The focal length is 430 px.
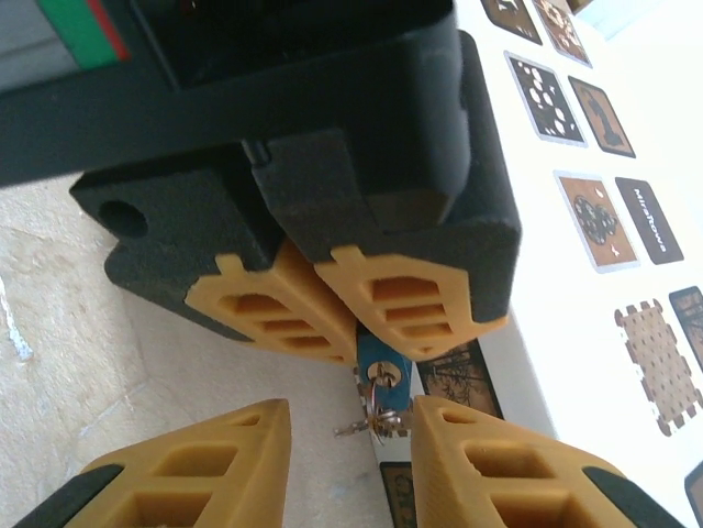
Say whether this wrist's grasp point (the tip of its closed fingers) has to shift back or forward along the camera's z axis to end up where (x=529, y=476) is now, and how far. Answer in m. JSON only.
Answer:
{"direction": "back", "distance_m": 0.024}

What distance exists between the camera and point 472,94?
0.065m

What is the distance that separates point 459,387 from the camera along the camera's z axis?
0.130 meters

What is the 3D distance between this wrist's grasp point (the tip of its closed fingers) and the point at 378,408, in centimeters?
1.0

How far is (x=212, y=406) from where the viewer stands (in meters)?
0.140

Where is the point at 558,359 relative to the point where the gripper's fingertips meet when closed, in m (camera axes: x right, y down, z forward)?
(0.055, -0.008, 0.021)

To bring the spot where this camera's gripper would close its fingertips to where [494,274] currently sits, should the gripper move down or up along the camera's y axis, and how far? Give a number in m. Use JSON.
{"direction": "up", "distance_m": 0.032}

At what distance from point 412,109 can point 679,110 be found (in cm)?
68.1

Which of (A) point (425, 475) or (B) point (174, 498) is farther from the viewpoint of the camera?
(A) point (425, 475)

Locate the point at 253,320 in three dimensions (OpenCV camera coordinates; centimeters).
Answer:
(-1.7, 1.0, 7.6)

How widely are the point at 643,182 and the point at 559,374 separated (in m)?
0.136

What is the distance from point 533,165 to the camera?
0.144 m

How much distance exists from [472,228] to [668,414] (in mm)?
137

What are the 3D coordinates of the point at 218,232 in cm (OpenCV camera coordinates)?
(-1.6, -0.4, 5.3)

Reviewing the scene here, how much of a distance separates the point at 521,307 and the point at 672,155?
0.600 m

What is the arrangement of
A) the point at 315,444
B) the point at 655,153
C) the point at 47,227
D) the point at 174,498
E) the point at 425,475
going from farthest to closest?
the point at 655,153 > the point at 315,444 > the point at 47,227 > the point at 425,475 > the point at 174,498

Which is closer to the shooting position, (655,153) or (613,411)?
(613,411)

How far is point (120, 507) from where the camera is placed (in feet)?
0.184

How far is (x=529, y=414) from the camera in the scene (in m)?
0.111

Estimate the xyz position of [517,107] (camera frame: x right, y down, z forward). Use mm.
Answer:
(60, -55, 153)

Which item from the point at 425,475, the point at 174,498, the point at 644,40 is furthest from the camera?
the point at 644,40

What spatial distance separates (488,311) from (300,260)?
3.2cm

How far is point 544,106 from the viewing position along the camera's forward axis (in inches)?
6.54

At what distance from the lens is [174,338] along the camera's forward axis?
0.464 feet

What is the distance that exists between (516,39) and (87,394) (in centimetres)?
19.8

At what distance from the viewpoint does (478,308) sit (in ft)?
0.230
